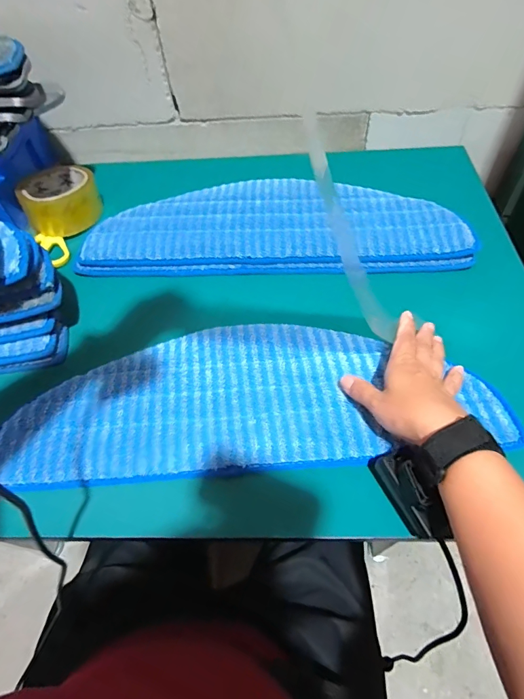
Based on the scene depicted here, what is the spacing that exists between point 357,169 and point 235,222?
10.86 inches

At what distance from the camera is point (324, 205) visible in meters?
0.55

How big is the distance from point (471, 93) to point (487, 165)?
0.455ft

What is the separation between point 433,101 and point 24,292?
0.64 m

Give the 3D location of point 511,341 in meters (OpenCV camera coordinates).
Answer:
(0.299, -0.010, 0.471)

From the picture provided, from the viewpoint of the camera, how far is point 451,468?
27.9 cm

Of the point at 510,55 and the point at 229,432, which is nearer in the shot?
the point at 229,432

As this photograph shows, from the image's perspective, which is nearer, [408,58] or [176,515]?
[176,515]

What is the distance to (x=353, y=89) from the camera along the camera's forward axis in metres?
0.59

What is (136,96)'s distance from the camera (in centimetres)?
59.1

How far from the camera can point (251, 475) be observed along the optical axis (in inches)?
14.21

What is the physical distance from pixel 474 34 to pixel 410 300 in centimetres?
37.2

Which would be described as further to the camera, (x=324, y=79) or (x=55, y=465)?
(x=324, y=79)

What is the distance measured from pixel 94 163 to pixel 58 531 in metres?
0.59

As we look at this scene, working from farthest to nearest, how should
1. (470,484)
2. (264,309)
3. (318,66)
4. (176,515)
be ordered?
(318,66) > (264,309) > (176,515) > (470,484)

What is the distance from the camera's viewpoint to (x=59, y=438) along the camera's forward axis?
38.7cm

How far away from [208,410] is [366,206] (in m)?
0.35

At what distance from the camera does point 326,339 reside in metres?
0.44

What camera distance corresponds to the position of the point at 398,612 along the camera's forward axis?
0.90 meters

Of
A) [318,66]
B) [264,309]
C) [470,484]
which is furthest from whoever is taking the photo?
[318,66]

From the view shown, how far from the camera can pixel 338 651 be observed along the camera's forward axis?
41.4 cm

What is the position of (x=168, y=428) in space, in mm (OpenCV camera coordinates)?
(-92, 78, 386)

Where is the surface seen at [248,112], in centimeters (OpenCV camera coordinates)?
(-2.1, -37.4, 62.1)
